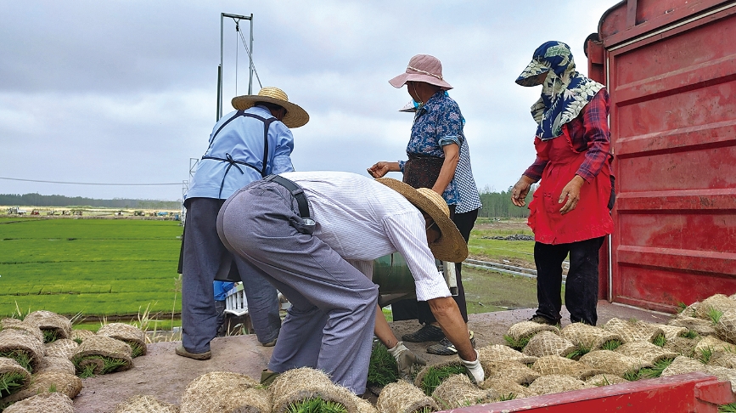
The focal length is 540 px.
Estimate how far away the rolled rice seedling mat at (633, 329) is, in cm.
310.7
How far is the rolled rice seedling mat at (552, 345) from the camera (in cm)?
292.4
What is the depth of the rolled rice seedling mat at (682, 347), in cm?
289.5
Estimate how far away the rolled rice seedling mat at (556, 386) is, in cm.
213.5
